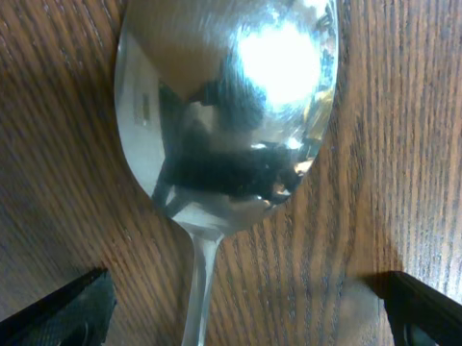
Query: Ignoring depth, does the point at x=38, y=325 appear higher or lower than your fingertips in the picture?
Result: lower
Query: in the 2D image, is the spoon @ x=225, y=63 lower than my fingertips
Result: no
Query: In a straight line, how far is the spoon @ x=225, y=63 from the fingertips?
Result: 66 millimetres
